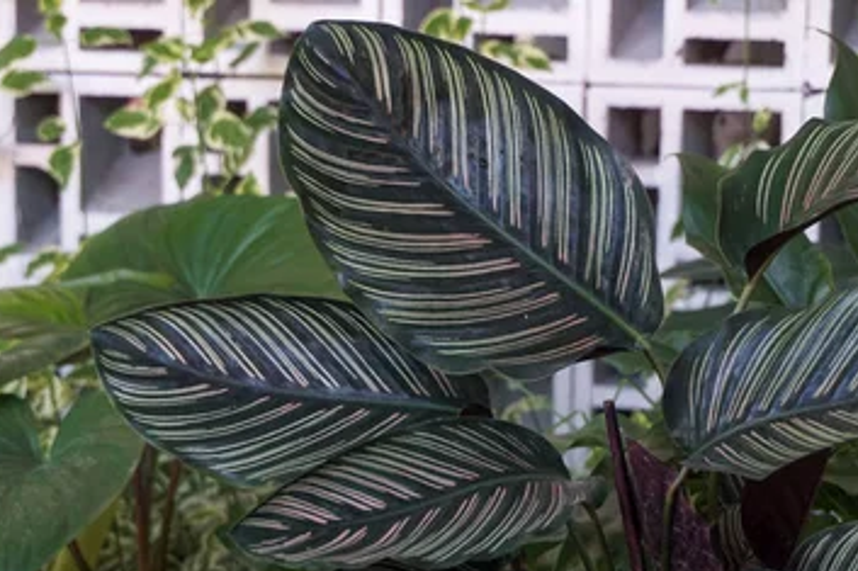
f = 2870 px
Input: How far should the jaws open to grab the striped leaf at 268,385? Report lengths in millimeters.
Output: 106
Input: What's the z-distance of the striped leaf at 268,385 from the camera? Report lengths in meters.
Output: 1.63
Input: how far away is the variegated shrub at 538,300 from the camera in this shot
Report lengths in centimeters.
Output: 161
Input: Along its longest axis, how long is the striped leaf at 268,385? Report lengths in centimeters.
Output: 22
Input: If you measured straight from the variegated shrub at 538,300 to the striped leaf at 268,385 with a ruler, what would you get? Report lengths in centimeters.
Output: 16
